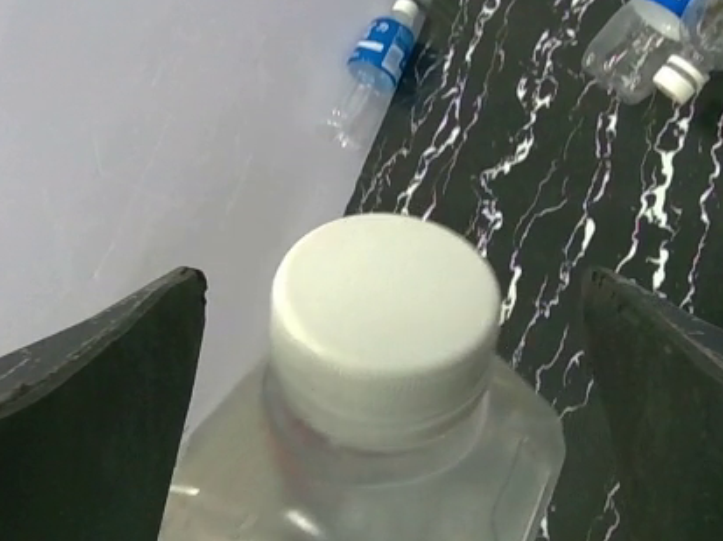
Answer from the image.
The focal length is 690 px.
> Where along the depth axis is the white cap seen at [678, 79], counting from the camera? I need it in mm.
The white cap seen at [678, 79] sits 490 mm from the camera.
> Which way is the white cap seen at [678, 79] from the gripper, left or right?
Relative to the end effector, the white cap seen at [678, 79] falls on the right.
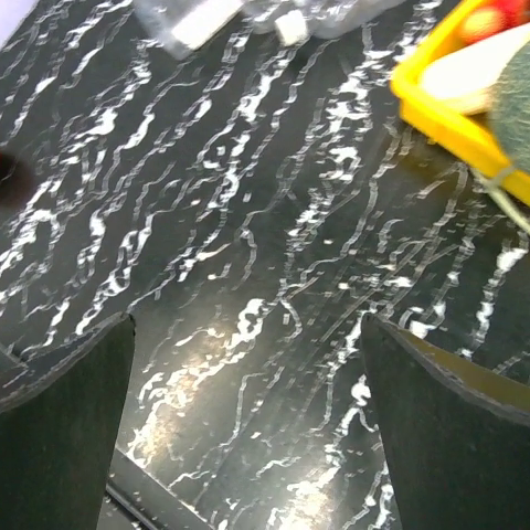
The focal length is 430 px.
> Where along the depth axis is the white cap seen at [292, 28], counting from the camera? I need it in mm.
The white cap seen at [292, 28] sits 472 mm from the camera.
> Which way is the white cap seen at [292, 28] from the gripper, left or right?
Relative to the end effector, the white cap seen at [292, 28] falls on the right.
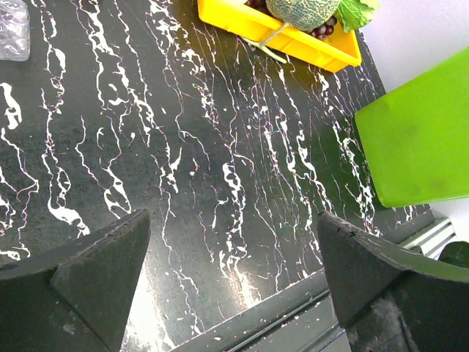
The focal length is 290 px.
> Where along the depth axis is the melon seen at [305, 15], counting from the camera? I need it in mm.
The melon seen at [305, 15] sits 427 mm from the camera.
> Which way is the melon seen at [305, 15] from the gripper, left or right?
Relative to the end effector, the melon seen at [305, 15] falls on the right.
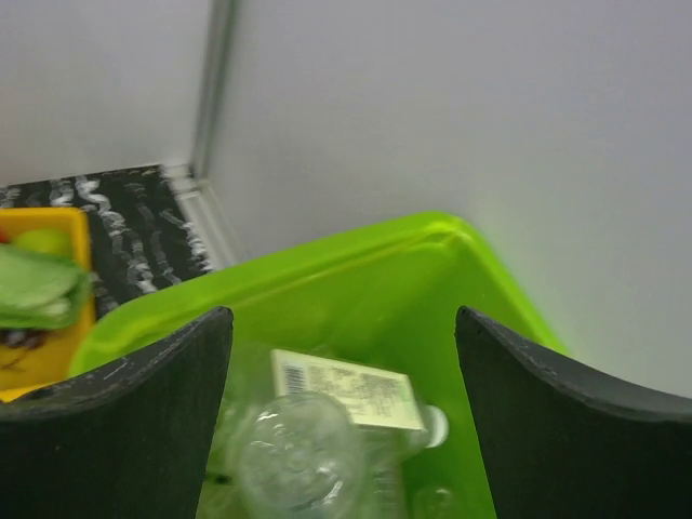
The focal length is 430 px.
> Where along the depth axis is the white cap seen at [438, 418], counting from the camera? I need it in mm.
The white cap seen at [438, 418] sits 404 mm from the camera.
> Which way is the green bin seen at [378, 291] from the gripper, left or right?
Relative to the end effector, the green bin seen at [378, 291] falls on the right.
